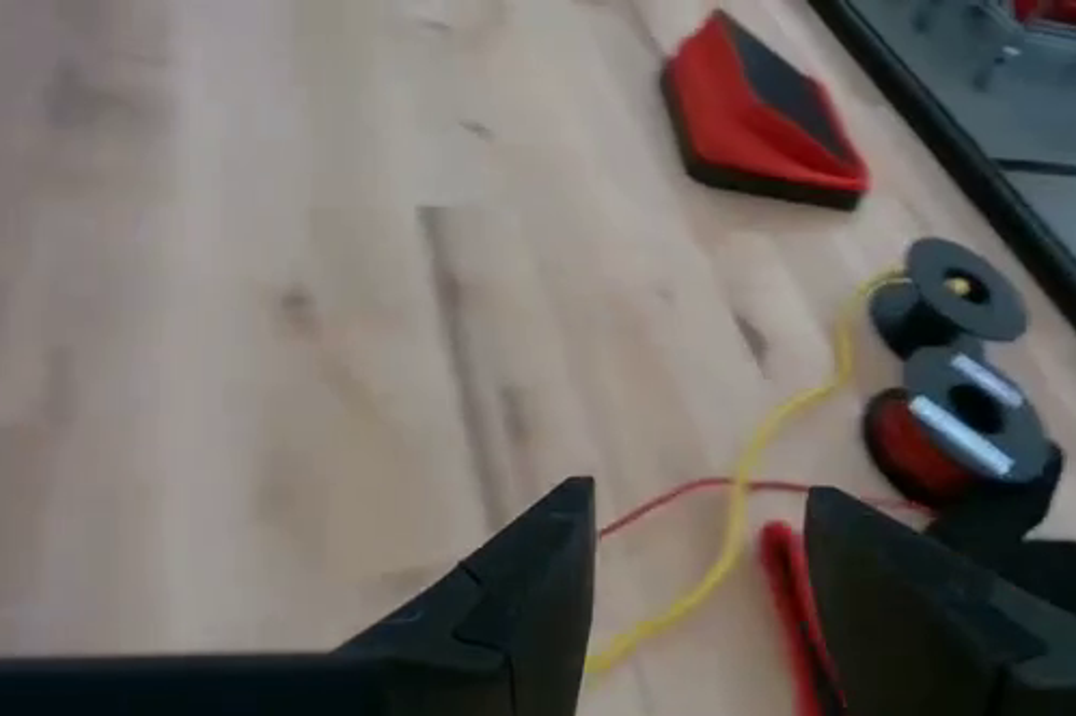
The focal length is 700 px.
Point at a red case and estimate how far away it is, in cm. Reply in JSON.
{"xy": [762, 113], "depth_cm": 35.9}
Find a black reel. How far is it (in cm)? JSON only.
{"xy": [949, 292], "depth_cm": 33.3}
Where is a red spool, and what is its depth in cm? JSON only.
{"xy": [939, 432], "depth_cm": 27.1}
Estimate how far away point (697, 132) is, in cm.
37.9
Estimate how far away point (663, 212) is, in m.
0.357
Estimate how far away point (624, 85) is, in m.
0.418
